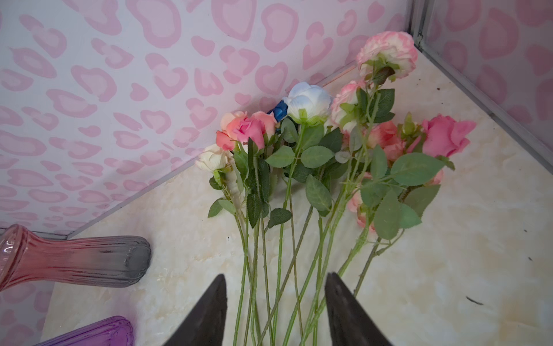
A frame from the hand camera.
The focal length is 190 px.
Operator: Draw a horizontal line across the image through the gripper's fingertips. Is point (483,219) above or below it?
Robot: above
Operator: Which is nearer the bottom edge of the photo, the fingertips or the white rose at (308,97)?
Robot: the fingertips
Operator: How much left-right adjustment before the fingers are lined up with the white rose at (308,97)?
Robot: right by 5.7 cm
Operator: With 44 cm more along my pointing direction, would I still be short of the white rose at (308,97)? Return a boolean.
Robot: false
